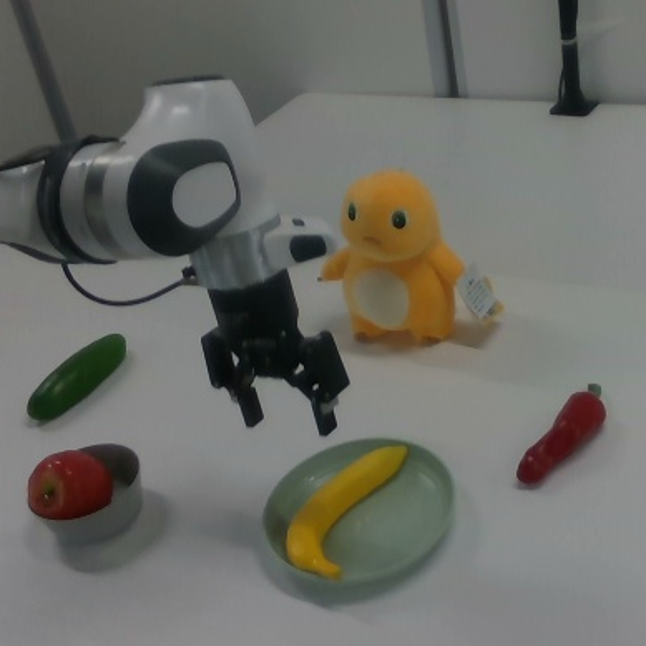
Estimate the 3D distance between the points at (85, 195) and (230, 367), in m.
0.276
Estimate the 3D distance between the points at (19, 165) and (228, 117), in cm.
17.0
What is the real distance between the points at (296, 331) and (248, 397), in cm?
11.0
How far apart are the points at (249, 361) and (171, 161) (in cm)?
23.6
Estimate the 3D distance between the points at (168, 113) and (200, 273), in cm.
14.9
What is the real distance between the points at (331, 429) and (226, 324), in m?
0.139
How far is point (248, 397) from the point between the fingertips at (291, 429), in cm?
5.4
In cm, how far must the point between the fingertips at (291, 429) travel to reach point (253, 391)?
5.6
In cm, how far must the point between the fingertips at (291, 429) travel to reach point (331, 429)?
5.7
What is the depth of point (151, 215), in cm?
76.2
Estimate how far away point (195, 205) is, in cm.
78.4
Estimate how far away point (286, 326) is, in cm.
91.5
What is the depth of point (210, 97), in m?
0.821
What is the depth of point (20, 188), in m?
0.796
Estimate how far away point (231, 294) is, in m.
0.897
